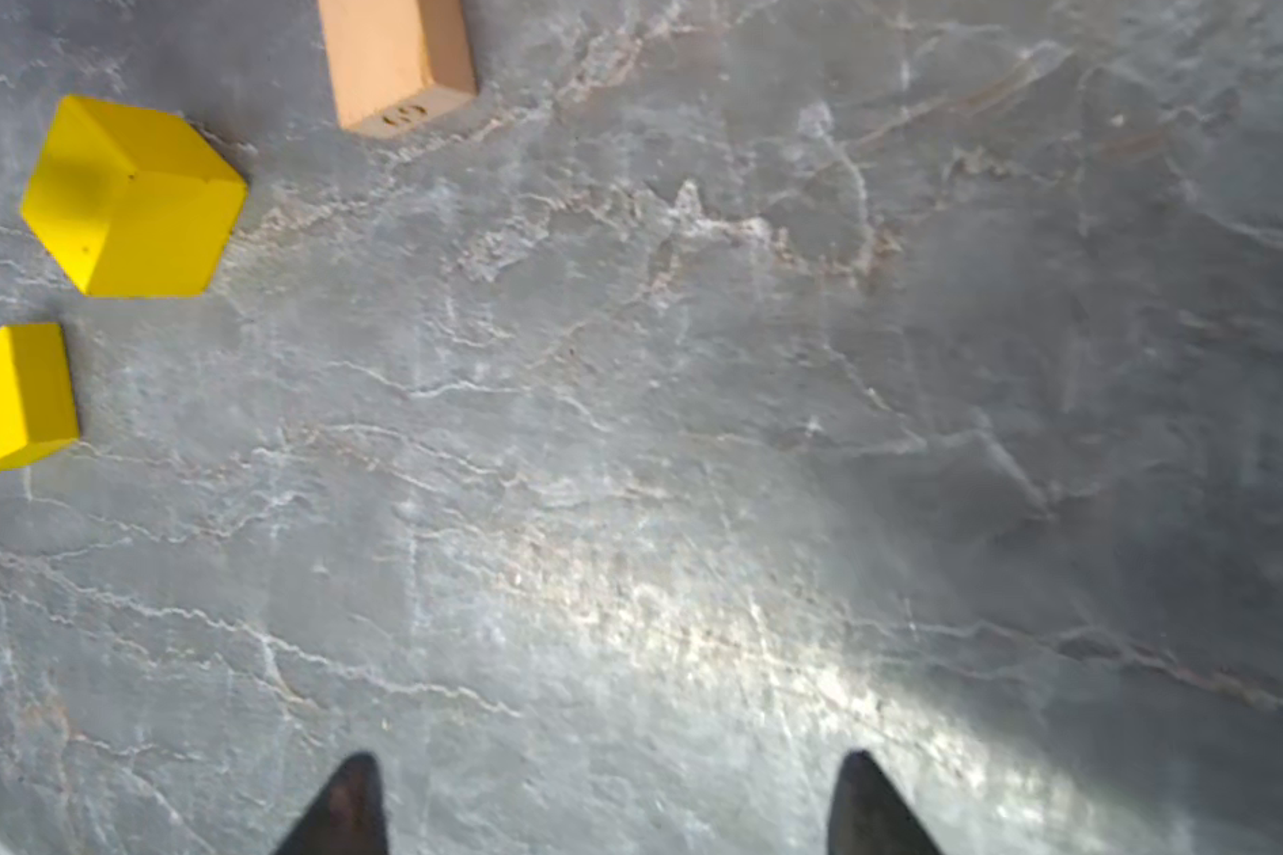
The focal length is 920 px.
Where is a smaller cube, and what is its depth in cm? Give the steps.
Location: (15, 392)
Edge pixels: (1, 328), (26, 464)
Apparent size = sqrt((26 - 1)**2 + (464 - 328)**2) = 138 px
Real size ~ 3.3 cm
Distance = focal length * real size / apparent size = 920 * 3.3 / 138 = 22.0 cm
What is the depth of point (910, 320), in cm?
14.1
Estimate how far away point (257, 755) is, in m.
0.21
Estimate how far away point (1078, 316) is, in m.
0.13
